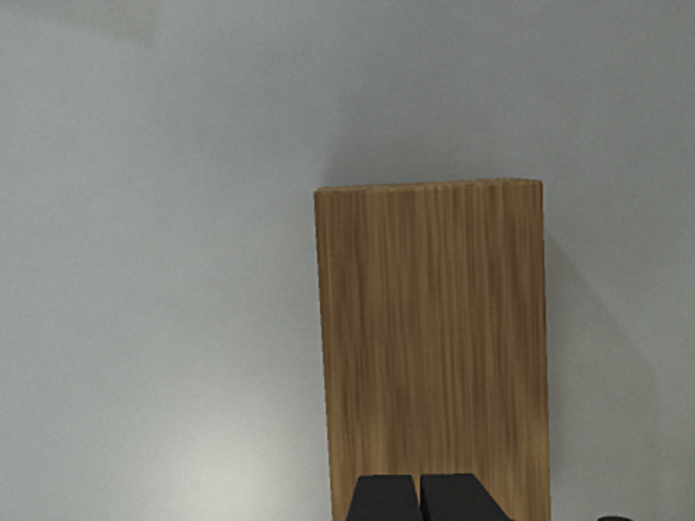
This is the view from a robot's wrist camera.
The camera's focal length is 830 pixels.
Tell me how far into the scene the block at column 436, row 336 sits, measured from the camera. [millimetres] 144 mm.
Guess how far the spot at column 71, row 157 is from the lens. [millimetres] 171 mm.
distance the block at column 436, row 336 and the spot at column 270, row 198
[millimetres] 50 mm.
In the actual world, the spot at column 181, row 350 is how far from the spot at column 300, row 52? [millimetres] 67 mm.
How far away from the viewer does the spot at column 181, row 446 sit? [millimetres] 179 mm.
